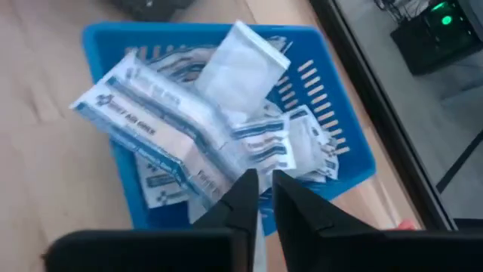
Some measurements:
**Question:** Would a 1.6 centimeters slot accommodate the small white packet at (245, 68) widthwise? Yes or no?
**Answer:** No.

